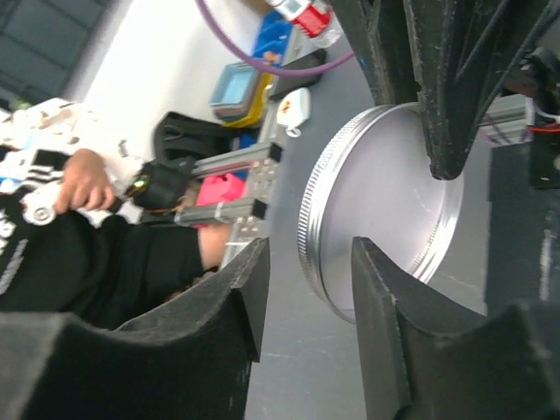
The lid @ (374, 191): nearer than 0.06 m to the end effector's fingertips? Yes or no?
Yes
